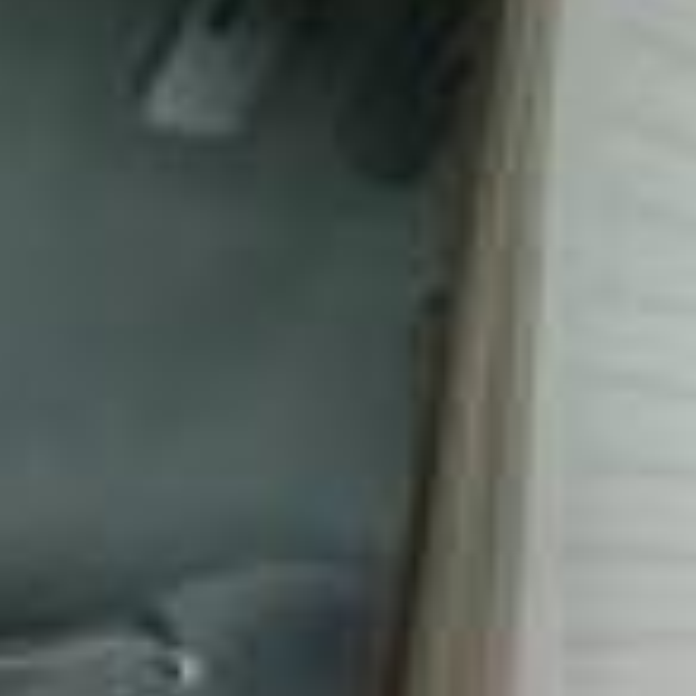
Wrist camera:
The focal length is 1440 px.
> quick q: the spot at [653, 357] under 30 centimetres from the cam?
yes
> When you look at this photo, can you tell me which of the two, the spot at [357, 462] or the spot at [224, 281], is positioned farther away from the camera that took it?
the spot at [357, 462]
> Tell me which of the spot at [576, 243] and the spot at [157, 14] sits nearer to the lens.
the spot at [576, 243]
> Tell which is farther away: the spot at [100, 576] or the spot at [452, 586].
the spot at [100, 576]
